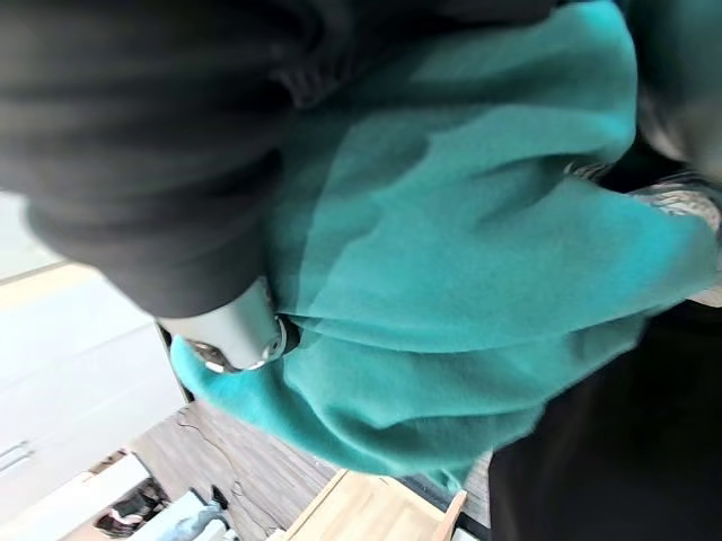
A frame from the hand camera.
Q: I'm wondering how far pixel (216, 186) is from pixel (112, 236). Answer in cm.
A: Just about 2.2 centimetres.
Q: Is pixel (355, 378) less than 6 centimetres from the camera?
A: no
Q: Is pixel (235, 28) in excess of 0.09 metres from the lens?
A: no
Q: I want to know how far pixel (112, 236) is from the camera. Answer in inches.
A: Roughly 2.6 inches from the viewpoint.
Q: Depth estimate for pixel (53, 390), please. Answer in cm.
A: Somewhere near 143.7 centimetres.
